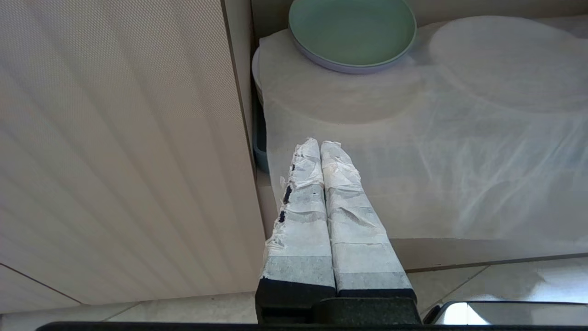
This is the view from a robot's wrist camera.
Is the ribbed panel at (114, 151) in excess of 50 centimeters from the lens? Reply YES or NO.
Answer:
NO
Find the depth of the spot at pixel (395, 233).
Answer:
around 47.3 centimeters
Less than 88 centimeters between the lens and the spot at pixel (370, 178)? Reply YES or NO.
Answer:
YES
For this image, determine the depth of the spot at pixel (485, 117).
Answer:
around 38.9 centimeters
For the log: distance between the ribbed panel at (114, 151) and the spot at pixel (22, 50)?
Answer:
around 10.3 centimeters
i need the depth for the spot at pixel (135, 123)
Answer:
around 26.6 centimeters
